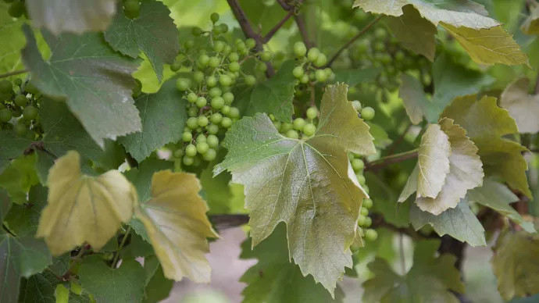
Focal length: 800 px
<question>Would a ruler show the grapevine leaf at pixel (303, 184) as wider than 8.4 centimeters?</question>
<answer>yes</answer>
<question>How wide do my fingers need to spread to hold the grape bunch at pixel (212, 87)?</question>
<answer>6.2 centimeters</answer>
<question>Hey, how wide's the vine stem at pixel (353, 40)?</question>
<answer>0.3 centimeters</answer>
